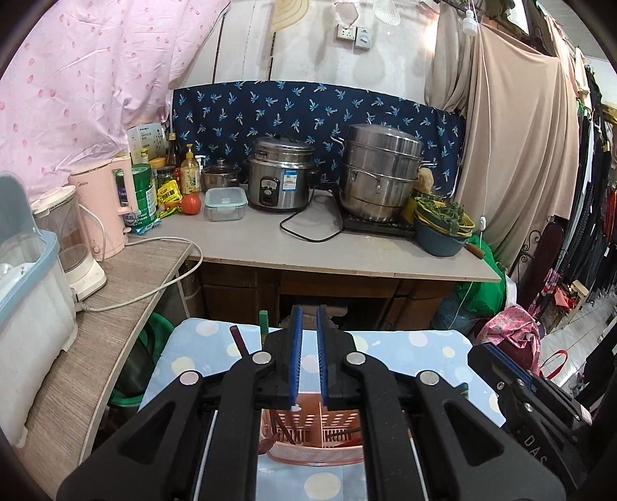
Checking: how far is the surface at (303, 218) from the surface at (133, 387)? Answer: About 0.796 metres.
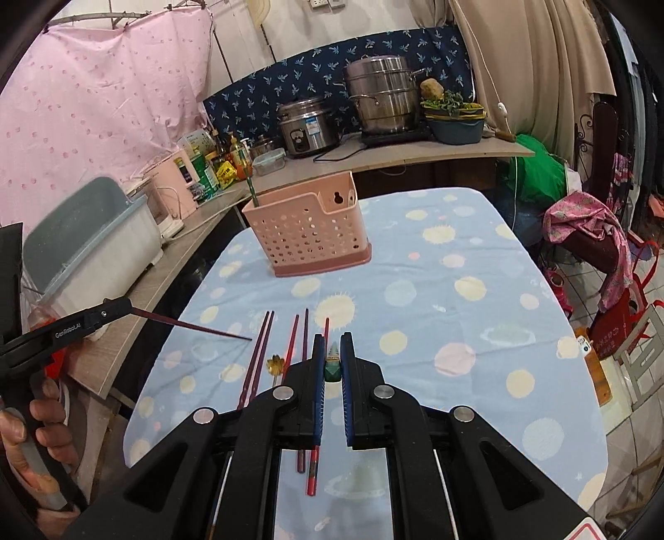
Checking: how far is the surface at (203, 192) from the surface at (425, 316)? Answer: About 0.994 metres.
